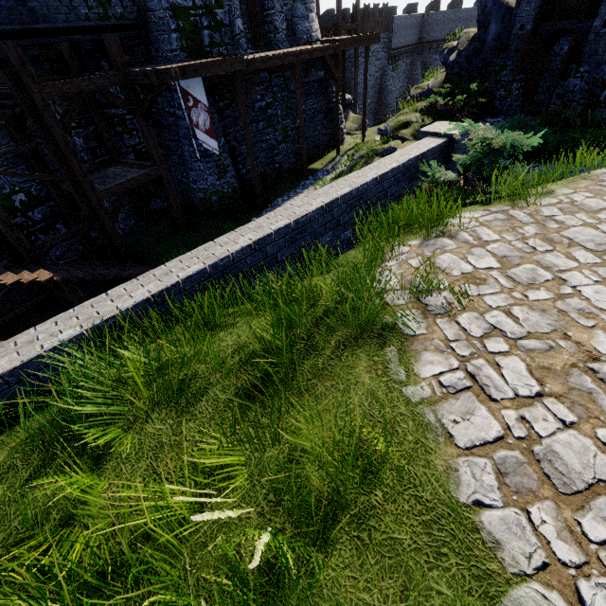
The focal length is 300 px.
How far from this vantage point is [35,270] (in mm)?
9195

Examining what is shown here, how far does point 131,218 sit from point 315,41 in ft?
46.4

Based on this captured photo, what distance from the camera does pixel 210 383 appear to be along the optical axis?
2512 millimetres

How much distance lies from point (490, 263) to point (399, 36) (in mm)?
41510

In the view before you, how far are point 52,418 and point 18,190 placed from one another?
1387cm

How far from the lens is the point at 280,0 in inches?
613

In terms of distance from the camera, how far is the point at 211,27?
1343 cm

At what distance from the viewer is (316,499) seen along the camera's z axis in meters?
1.79

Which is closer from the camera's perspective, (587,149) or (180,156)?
(587,149)

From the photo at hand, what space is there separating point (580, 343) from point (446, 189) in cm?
352

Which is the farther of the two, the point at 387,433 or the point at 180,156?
the point at 180,156

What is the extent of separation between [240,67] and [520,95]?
39.0ft

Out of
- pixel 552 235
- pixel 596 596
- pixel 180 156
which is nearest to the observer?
pixel 596 596

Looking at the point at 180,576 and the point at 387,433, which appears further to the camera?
the point at 387,433

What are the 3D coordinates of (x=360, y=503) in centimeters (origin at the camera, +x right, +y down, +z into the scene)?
(33, 116, 176)

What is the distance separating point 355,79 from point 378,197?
94.1ft

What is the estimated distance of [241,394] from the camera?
7.27ft

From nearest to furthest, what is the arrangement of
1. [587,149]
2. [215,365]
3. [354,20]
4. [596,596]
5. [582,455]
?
[596,596], [582,455], [215,365], [587,149], [354,20]

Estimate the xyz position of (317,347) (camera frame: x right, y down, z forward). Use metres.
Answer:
(0.13, 0.39, 2.67)

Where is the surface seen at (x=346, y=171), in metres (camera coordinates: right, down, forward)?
(1.99, -6.05, 13.98)

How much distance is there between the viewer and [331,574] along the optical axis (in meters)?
1.54

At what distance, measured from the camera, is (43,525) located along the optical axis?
1.86 meters

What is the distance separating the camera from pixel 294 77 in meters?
14.8
